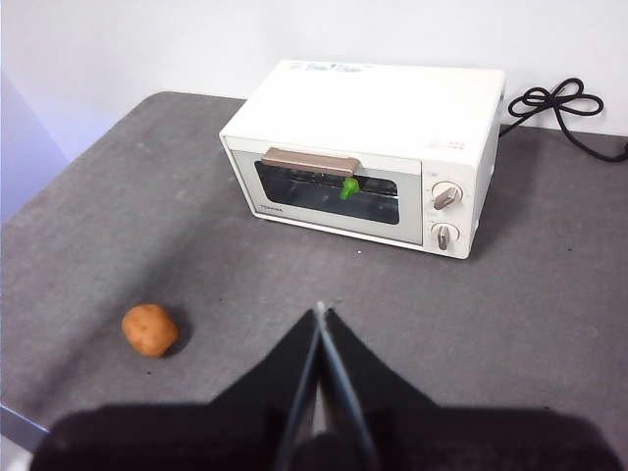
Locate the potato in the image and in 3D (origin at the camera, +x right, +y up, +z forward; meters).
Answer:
[150, 328], at (-0.237, -0.130, 0.613)

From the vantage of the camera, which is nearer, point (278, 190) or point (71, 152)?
point (278, 190)

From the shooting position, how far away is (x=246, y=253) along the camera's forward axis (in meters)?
0.745

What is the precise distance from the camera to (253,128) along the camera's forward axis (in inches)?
24.78

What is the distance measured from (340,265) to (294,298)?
0.090m

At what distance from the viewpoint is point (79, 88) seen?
1321mm

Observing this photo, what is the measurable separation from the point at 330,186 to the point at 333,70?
0.196 m

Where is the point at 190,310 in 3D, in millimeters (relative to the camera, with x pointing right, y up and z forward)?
(-204, -119, 687)

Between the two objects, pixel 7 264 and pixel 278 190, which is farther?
pixel 7 264

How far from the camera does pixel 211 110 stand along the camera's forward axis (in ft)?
3.524

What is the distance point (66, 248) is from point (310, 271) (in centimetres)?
47.3

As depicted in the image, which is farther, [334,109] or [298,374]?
[334,109]

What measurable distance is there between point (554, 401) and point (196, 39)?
38.81 inches

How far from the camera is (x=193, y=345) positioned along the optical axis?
645mm

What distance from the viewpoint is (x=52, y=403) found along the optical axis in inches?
24.39

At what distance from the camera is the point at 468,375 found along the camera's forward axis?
552 mm

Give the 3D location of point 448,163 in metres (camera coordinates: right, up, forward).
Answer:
(0.149, 0.083, 0.519)

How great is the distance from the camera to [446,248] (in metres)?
0.630

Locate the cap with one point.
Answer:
(347,186)
